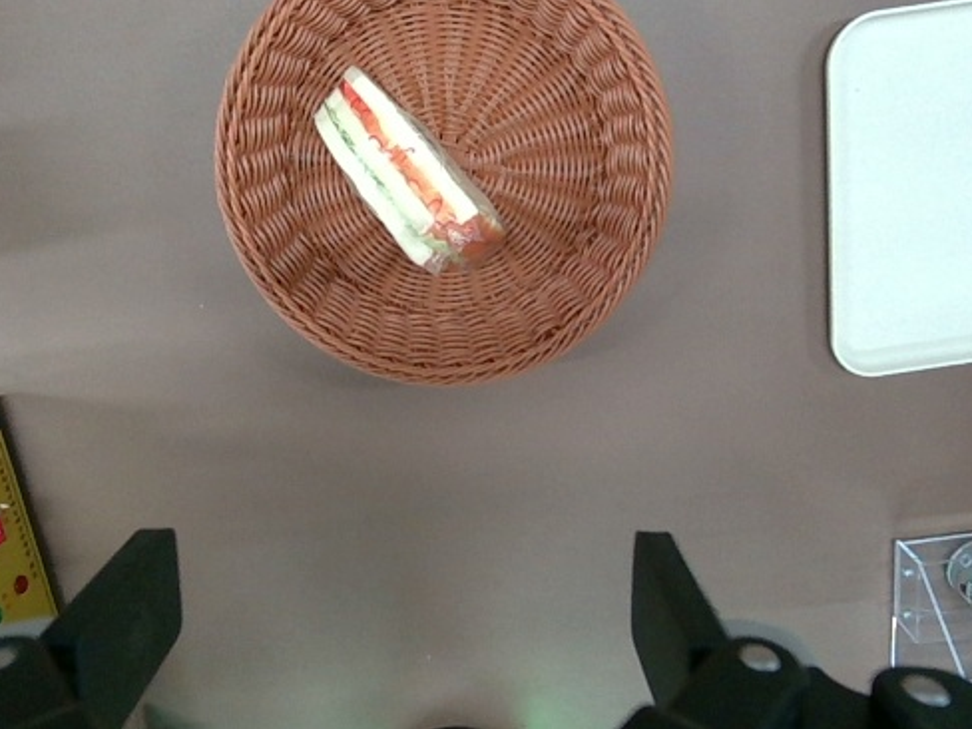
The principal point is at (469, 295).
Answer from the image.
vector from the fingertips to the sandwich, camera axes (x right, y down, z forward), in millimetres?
(-22, -125, 286)
